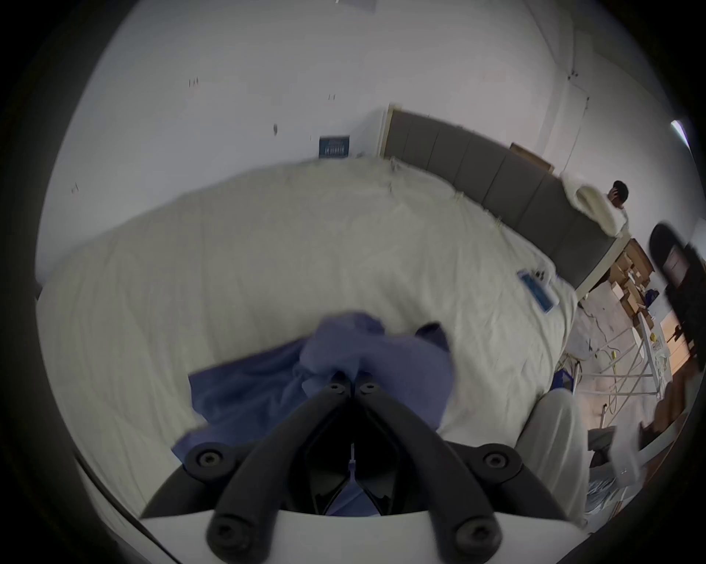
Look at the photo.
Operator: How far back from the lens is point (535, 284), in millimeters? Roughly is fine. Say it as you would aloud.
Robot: Four hundred seventy-two millimetres
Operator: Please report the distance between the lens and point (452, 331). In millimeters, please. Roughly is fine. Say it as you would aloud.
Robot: Three hundred forty-nine millimetres
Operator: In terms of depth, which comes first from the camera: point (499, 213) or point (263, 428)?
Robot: Point (263, 428)
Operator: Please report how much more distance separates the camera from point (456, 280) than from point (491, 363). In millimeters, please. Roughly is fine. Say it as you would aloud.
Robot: One hundred eighteen millimetres
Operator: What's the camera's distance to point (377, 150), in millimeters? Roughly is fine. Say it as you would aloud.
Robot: One thousand sixty-one millimetres
